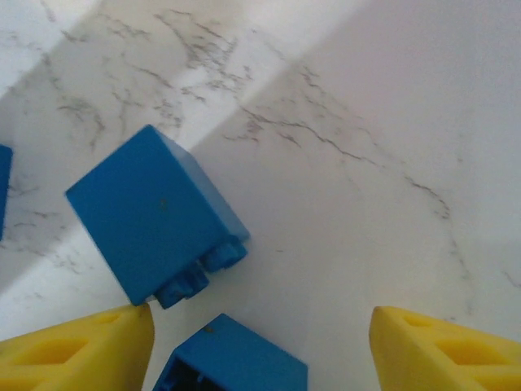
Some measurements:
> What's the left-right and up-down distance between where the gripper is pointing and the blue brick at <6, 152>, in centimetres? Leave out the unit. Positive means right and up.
(-10, +3)
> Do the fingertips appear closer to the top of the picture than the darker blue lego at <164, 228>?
no
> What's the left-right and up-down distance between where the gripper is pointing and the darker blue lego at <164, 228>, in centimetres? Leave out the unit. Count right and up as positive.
(-3, +3)
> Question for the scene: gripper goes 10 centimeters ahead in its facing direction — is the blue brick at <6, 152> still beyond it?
no
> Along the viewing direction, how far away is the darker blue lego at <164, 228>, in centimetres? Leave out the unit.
8
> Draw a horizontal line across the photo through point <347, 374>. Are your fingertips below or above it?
above
